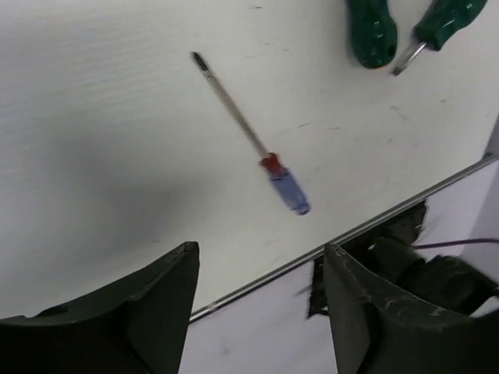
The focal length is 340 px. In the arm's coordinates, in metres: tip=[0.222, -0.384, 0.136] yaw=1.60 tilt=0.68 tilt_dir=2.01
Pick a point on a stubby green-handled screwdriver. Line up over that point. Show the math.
Stubby green-handled screwdriver: pixel (448, 16)
Going straight down, the gripper lands at: (158, 152)
Gap right in the picture ~ 0.252 m
Gap up in the picture ~ 0.067 m
Picture right, in the arm's axes = (cos(yaw), sin(yaw)) = (cos(1.60), sin(1.60)) = (-0.029, 1.000)
Picture up, in the arm's axes = (-sin(yaw), cos(yaw)) = (-1.000, -0.029)
Move = gap right * picture right + gap up * picture up = 0.252 * (-0.029, 1.000) + 0.067 * (-1.000, -0.029) = (-0.074, 0.250) m
New position = tip + move = (0.222, -0.384) + (-0.074, 0.250) = (0.148, -0.134) m
Length of the move = sqrt((-0.074)**2 + 0.250**2) = 0.261 m
Lined up to begin with (within 0.02 m)? 0.261 >= 0.02, so no
